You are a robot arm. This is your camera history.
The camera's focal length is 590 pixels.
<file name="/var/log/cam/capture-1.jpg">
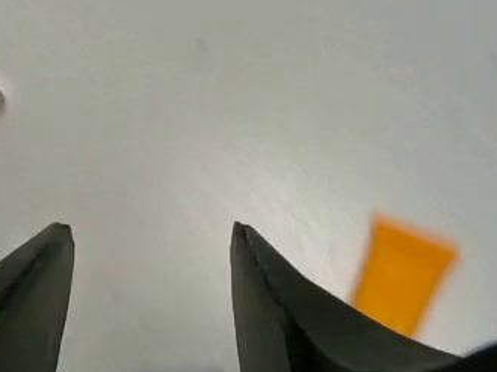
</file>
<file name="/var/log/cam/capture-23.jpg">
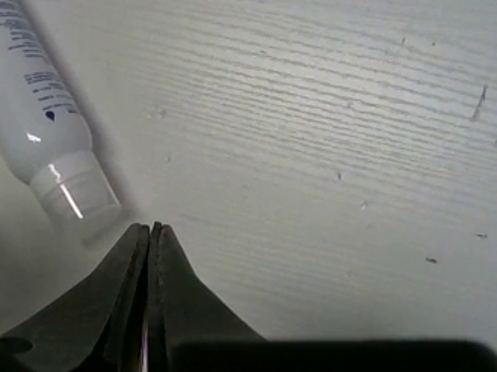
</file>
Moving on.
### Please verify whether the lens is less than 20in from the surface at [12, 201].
yes

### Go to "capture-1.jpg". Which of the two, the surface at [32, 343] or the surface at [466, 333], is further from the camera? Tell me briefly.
Looks like the surface at [466, 333].

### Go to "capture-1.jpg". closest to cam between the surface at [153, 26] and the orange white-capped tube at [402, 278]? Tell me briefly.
Going with the orange white-capped tube at [402, 278].

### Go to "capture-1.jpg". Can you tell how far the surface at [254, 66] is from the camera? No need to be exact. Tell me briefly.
Roughly 15in.

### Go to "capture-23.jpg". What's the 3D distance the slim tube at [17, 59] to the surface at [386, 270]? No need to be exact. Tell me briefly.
Roughly 8in in a straight line.

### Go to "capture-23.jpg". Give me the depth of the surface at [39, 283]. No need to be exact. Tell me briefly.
12in or so.

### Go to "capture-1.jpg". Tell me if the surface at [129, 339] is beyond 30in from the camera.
no

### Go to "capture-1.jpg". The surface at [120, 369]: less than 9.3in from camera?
no

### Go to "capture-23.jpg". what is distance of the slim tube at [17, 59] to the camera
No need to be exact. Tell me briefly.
I'd say 11in.

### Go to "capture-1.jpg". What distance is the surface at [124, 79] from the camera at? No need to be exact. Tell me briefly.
That's 15in.

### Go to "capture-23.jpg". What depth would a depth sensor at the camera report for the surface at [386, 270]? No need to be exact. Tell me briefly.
Estimated at 10in.

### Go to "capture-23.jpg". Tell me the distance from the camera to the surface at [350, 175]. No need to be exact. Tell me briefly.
I'd say 11in.

